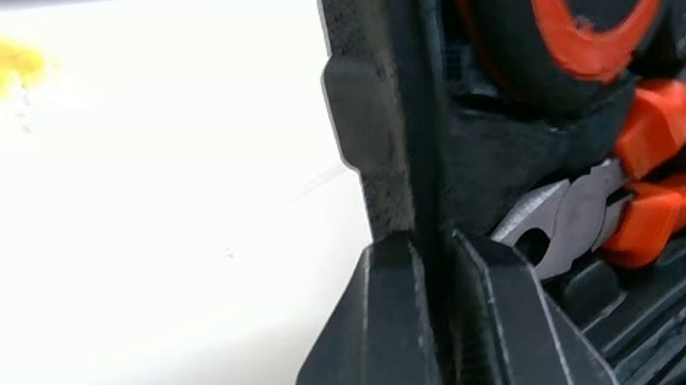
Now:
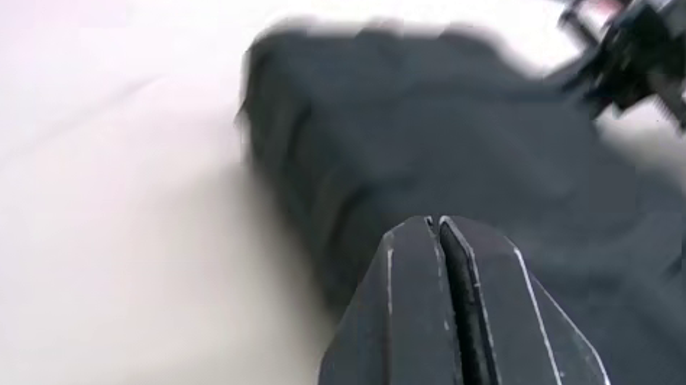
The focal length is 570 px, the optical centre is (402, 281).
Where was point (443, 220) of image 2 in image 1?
on the gripper
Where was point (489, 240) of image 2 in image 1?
on the gripper
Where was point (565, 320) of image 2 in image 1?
on the gripper
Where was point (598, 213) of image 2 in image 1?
out of view
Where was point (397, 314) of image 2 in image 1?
on the gripper
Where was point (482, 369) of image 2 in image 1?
on the gripper
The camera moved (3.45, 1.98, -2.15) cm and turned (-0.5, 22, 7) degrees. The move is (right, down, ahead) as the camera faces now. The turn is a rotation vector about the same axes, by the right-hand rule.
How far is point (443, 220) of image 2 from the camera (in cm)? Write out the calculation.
Same point in image 1: it moves with the camera, so can't triangulate
Estimated depth ~ 8.4 cm
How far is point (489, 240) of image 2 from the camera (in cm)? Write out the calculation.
Same point in image 1: it moves with the camera, so can't triangulate
Estimated depth ~ 7.7 cm
